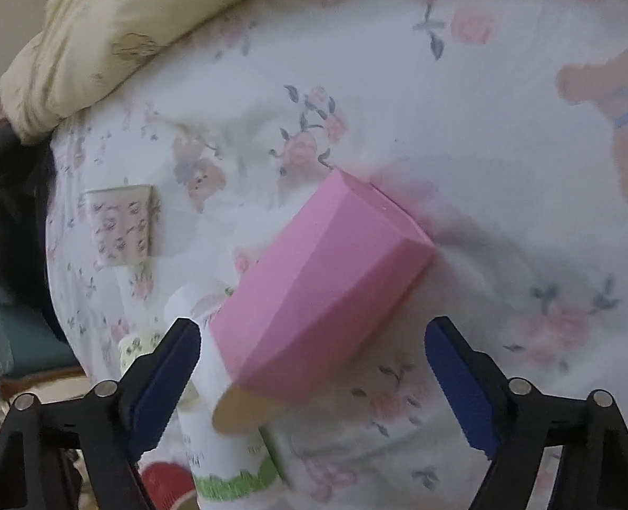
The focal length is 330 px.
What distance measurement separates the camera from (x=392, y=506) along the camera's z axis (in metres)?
0.161

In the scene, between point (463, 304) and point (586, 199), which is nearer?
point (586, 199)

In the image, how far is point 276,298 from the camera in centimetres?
12.3

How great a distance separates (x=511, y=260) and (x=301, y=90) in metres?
0.131

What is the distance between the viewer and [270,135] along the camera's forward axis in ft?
0.572

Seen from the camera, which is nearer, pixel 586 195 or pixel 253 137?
pixel 586 195

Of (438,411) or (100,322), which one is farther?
(100,322)

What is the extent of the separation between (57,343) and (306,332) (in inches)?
24.21

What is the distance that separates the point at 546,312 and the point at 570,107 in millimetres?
83

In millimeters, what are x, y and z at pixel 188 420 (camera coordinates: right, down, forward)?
(-82, 110, 183)

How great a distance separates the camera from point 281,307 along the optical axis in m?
0.121

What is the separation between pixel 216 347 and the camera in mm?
143

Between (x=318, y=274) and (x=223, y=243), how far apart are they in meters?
0.124

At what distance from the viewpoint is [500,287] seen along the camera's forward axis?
0.119 meters

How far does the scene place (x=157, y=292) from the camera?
282 millimetres

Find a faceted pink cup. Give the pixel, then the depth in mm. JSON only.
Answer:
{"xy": [325, 284], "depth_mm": 115}

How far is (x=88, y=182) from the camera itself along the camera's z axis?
364 mm

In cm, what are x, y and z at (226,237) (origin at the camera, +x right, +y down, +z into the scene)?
(-6.0, -1.2, 21.7)
